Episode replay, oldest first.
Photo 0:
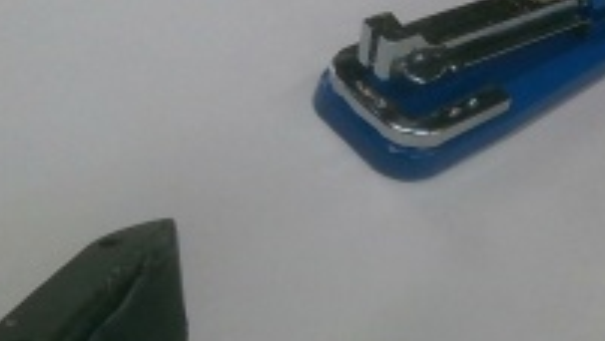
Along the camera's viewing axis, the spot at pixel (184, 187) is 20.9 centimetres out.
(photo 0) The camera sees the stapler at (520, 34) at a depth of 23.0 centimetres.
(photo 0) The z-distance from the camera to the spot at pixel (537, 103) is 23.0 centimetres.
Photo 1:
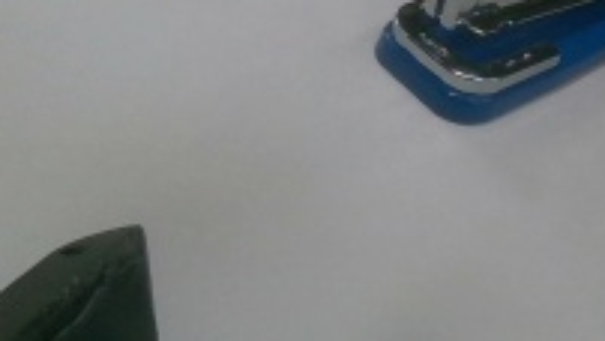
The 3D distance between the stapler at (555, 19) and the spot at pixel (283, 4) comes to 11.0 centimetres.
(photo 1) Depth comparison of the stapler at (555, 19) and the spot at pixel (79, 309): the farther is the stapler at (555, 19).
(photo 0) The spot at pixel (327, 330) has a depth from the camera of 17.4 centimetres.
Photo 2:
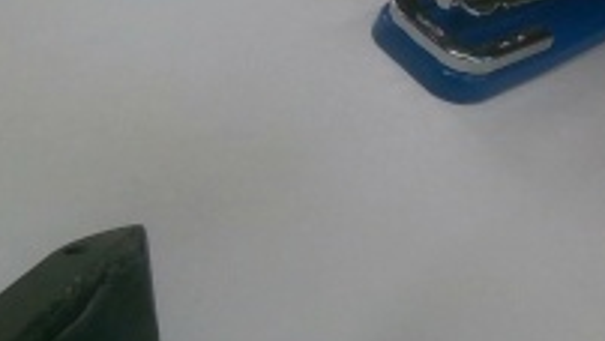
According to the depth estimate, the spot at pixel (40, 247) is 18.3 centimetres from the camera.
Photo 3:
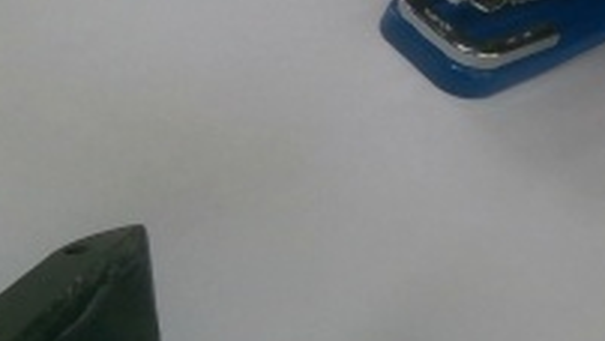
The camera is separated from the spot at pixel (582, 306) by 17.8 centimetres.
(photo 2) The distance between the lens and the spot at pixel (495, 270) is 18.5 centimetres.
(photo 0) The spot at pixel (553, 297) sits 18.1 centimetres from the camera.
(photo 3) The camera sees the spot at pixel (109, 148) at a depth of 20.6 centimetres.
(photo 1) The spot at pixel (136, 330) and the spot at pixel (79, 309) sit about 1.3 centimetres from each other.
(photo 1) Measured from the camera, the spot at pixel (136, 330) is 8.7 centimetres away.
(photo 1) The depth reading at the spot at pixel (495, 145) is 22.3 centimetres.
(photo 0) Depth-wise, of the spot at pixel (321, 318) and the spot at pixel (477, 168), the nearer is the spot at pixel (321, 318).
